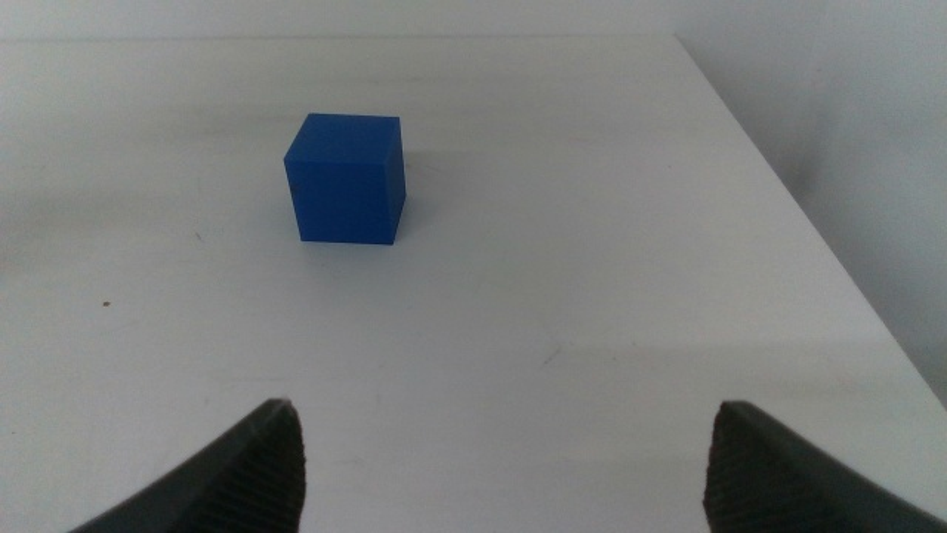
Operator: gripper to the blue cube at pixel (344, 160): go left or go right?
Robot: left
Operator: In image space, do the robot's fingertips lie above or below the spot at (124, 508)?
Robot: above
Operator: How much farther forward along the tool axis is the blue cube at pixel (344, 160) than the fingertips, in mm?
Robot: 232 mm
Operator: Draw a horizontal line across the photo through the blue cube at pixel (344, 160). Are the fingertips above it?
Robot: no
